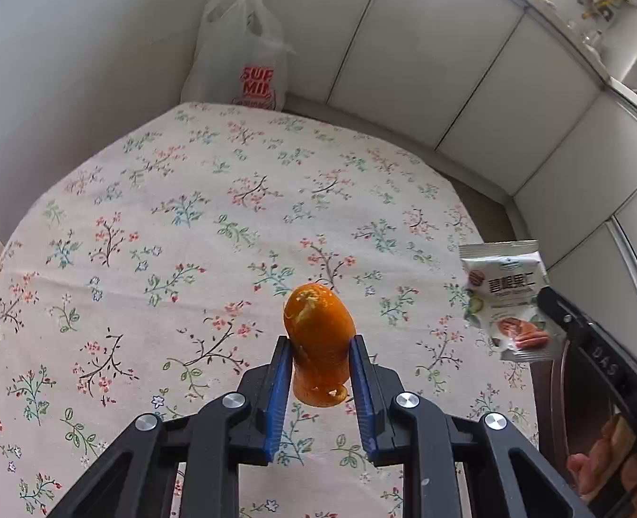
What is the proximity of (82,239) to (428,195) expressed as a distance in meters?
0.435

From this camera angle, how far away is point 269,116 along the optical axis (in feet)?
1.305

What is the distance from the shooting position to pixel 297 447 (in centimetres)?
17.4

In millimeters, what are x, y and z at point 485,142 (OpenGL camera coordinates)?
(586, 418, -848)

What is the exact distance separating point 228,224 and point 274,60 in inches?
23.33

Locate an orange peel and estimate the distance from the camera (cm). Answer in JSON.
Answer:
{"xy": [318, 340], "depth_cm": 10.6}

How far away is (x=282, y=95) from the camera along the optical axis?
765 millimetres

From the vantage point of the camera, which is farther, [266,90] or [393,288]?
[266,90]

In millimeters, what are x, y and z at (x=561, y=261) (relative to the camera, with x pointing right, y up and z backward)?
(763, 5, -682)

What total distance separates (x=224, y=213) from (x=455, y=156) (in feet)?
3.092

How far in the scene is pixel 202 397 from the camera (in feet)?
0.572

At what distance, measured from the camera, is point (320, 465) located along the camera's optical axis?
169 millimetres

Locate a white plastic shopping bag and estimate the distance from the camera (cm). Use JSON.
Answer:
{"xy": [244, 56], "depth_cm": 57.6}

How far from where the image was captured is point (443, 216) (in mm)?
384

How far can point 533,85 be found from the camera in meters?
0.622

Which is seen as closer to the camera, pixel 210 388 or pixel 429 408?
pixel 429 408

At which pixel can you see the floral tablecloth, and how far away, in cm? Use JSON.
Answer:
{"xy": [185, 255], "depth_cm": 23.2}

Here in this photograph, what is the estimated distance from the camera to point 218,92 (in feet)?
2.068

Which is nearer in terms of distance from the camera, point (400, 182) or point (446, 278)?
point (446, 278)

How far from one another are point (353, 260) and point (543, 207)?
95.1cm
